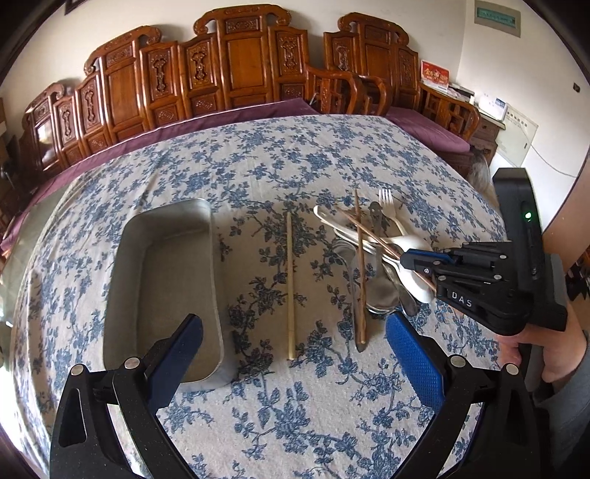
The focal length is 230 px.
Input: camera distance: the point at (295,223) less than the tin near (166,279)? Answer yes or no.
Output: no
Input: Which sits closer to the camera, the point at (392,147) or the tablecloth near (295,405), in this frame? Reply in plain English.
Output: When the point at (392,147) and the tablecloth near (295,405) are compared by distance to the camera, the closer is the tablecloth near (295,405).
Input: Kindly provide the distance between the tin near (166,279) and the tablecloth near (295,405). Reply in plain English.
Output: distance from the tin near (166,279) to the tablecloth near (295,405) is roughly 20.2 cm
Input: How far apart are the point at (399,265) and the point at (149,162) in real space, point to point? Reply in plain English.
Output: Measured in 3D, the distance from the point at (399,265) to the point at (149,162) is 56.3 cm.
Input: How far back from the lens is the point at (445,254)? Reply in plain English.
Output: Along the camera's viewing axis, the point at (445,254) is 18.6 cm out.
